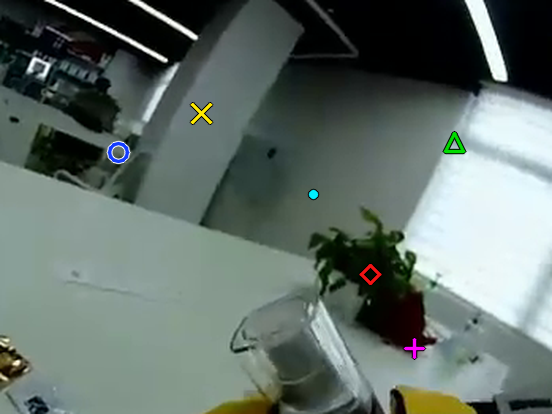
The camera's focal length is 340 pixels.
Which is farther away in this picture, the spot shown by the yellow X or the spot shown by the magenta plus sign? The spot shown by the yellow X
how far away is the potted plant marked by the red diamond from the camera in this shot Roughly 0.99 m
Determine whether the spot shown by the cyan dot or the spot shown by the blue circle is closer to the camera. The spot shown by the blue circle
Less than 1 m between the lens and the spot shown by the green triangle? Nope
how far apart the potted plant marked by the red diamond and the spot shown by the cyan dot Roughly 2.25 m
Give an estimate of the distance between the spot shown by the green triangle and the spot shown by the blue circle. Roughly 2.64 m
